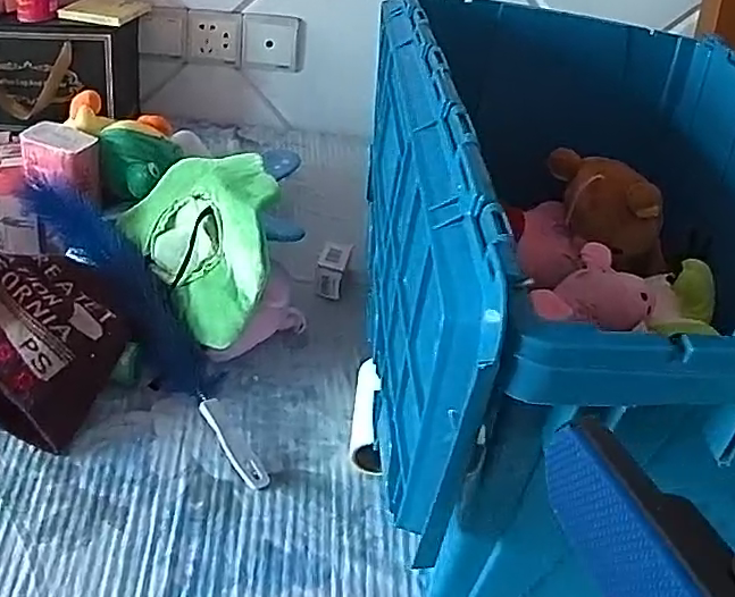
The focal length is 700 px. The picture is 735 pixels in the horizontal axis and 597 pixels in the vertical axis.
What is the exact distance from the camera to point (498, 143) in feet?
2.641

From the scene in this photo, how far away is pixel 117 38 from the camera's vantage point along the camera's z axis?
875mm

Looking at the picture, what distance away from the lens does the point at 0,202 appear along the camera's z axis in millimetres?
686

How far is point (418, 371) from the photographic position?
357 mm

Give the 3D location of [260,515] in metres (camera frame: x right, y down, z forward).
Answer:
(-0.078, 0.170, 0.519)

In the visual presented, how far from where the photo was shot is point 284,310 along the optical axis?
66.0 centimetres

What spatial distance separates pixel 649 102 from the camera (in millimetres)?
786

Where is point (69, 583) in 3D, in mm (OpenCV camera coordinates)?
(-203, 211, 438)

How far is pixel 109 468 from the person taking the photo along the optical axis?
52.7 cm

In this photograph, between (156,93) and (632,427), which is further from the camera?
(156,93)

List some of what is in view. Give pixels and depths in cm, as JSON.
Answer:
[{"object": "blue crate", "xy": [699, 355], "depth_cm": 27.4}, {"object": "green plush", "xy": [209, 237], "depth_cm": 61.7}, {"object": "dark maroon printed bag", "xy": [28, 338], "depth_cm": 53.9}]

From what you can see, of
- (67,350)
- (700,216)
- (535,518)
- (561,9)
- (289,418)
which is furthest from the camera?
(561,9)

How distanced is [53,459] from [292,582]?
21.9 centimetres

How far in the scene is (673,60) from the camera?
2.490 ft

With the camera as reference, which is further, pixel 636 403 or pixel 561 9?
pixel 561 9

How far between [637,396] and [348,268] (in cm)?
53.2

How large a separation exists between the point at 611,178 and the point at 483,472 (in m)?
0.465

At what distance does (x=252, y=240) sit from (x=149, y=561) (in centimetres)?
27.2
